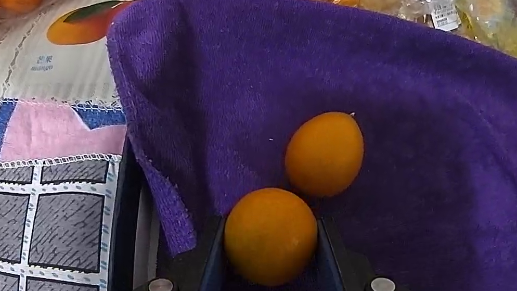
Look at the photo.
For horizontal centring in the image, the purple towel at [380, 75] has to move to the left.
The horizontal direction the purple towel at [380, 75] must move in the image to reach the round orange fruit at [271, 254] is left.
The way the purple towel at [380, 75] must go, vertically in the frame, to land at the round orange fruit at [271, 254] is down.
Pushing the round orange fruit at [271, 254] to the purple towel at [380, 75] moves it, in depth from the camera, farther
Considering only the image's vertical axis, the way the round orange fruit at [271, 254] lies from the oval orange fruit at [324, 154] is down.
